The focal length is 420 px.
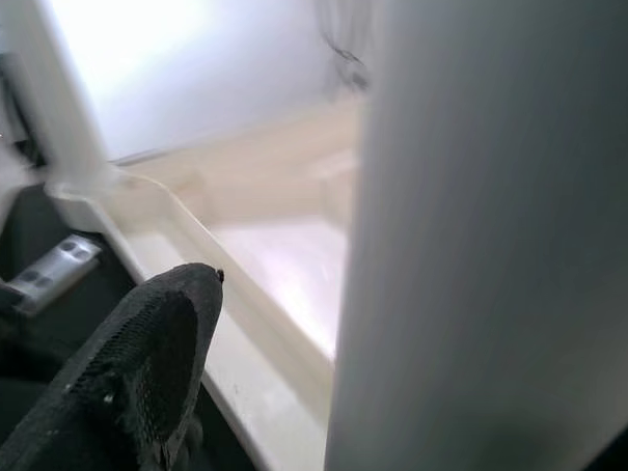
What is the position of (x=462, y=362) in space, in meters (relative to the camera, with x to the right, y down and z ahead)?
(0.022, 0.019, 0.063)

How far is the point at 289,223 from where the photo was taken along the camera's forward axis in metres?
0.33

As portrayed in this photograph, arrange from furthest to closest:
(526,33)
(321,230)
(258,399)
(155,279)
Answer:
(321,230), (258,399), (155,279), (526,33)

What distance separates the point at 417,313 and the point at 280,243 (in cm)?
24.2

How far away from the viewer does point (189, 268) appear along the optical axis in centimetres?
9.2

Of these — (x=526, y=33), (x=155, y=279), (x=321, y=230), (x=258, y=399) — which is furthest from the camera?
(x=321, y=230)

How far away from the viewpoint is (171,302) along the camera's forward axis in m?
0.08

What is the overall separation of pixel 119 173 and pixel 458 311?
32.9cm

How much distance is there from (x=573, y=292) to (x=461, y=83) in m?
0.05

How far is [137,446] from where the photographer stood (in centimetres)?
6.3

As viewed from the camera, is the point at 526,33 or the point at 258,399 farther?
the point at 258,399

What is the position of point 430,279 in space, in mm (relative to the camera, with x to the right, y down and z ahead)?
(18, 7, 65)

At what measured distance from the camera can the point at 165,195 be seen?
0.33 metres

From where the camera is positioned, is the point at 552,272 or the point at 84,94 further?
the point at 84,94

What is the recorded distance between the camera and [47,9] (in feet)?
1.02

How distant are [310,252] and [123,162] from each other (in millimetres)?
179

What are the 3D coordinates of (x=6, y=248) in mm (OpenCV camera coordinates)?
(-226, 9, 311)

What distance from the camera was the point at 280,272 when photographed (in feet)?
0.92

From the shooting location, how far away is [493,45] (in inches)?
3.05

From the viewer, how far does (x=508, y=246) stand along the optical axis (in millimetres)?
55

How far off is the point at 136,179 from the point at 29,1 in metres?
0.14

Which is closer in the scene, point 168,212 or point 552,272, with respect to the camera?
point 552,272
